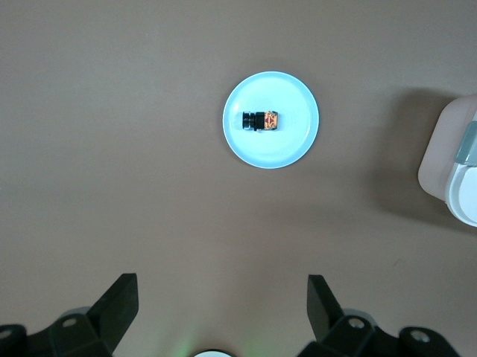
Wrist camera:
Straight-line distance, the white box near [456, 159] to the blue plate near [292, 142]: 27.0 centimetres.
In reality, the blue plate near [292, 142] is 18.7 centimetres wide.
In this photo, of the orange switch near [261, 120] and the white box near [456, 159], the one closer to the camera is the white box.
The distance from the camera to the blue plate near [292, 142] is 57.8 centimetres.
